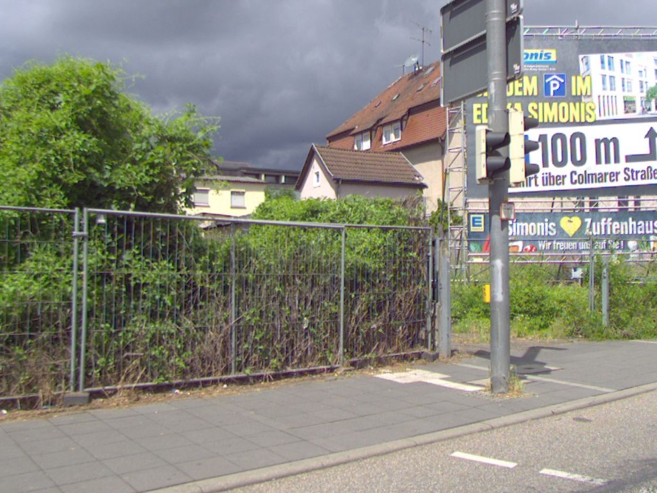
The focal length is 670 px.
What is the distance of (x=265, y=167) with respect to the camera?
2703 inches

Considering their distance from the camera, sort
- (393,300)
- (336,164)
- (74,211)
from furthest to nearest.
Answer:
(336,164), (393,300), (74,211)

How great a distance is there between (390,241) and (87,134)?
4348 mm

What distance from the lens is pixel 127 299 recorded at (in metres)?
7.45

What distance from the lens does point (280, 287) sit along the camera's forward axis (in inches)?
331

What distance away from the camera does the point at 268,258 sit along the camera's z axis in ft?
27.4

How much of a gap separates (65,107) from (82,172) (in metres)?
0.86

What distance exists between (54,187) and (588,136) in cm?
1407

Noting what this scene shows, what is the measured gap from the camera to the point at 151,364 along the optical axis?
731cm

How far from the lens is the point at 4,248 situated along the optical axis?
7488mm

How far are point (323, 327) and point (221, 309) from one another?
1.50 meters

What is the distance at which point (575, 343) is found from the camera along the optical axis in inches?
471

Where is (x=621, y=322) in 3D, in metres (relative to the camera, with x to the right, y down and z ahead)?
(5.91, 1.48, 13.41)

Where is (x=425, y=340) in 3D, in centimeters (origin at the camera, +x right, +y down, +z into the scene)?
(151, 141, 1035)

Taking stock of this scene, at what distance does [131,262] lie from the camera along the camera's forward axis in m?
7.64

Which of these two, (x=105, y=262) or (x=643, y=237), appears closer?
(x=105, y=262)

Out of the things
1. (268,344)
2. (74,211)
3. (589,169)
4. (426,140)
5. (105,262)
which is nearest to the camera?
(105,262)

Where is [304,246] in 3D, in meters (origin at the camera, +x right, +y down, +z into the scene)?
(-0.33, 0.00, 8.93)

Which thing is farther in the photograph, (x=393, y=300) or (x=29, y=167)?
(x=393, y=300)

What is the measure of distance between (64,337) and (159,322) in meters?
0.99

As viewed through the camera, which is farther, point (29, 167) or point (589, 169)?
point (589, 169)

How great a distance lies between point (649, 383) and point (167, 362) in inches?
229

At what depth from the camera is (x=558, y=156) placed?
17246mm
